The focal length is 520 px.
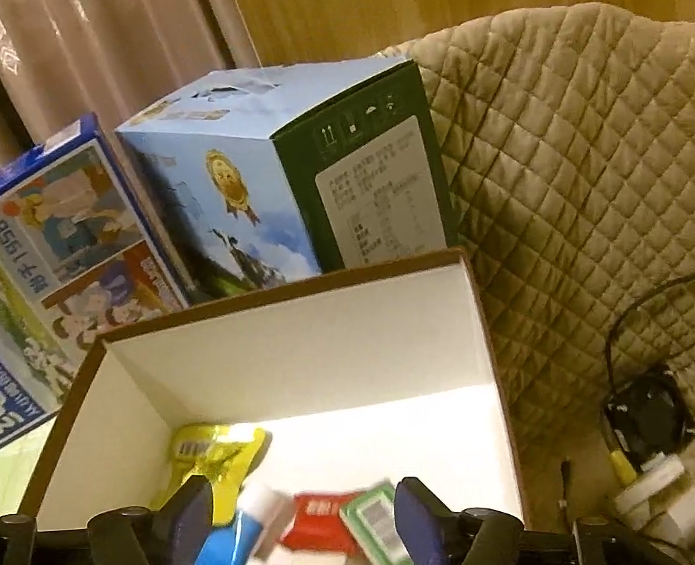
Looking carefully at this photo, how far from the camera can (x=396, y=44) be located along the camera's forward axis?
1.504ft

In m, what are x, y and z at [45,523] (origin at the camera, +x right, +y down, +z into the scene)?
(-0.164, 0.127, 0.232)

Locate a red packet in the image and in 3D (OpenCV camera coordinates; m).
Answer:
(319, 519), at (-0.014, 0.132, 0.277)

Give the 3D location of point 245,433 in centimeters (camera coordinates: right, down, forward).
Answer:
(-7.5, 11.1, 37.7)

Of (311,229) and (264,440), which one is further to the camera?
(264,440)

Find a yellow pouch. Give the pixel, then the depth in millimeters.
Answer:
(213, 459), 352 millimeters

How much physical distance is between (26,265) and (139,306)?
0.11 m

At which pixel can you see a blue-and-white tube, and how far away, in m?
(228,551), 0.282 m

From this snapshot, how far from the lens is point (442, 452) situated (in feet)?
1.07

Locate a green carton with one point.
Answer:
(376, 529)

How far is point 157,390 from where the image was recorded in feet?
1.19

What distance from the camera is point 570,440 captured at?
2.057 feet

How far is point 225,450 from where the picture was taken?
0.36 metres

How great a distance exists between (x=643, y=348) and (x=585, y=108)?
12.14 inches

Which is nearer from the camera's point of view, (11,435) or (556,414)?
(11,435)

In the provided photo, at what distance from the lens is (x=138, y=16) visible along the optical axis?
1162mm

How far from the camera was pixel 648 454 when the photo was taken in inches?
22.15

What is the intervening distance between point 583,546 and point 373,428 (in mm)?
289

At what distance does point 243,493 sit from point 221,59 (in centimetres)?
111.7

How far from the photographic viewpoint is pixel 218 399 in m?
0.37

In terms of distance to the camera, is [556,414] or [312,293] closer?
[312,293]
